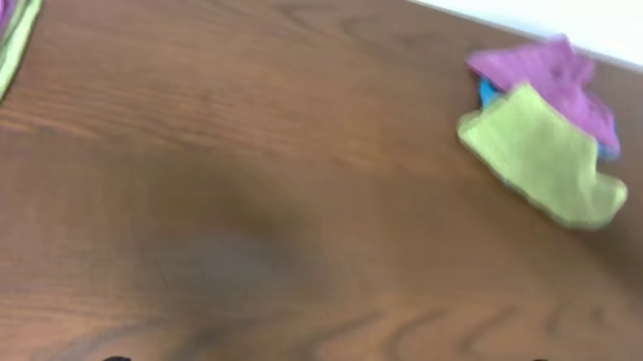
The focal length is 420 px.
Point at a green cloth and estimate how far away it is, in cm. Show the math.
Location: (537, 152)
Edge pixels: (487, 108), (613, 214)
Apparent size = sqrt((613 - 487)^2 + (214 - 108)^2) = 165 px
True size: about 25.0 cm
Distance = focal length * true size / apparent size = 420 * 25.0 / 165 = 63.6 cm
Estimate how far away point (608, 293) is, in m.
0.599
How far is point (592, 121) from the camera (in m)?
0.691
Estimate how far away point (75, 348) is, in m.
0.338
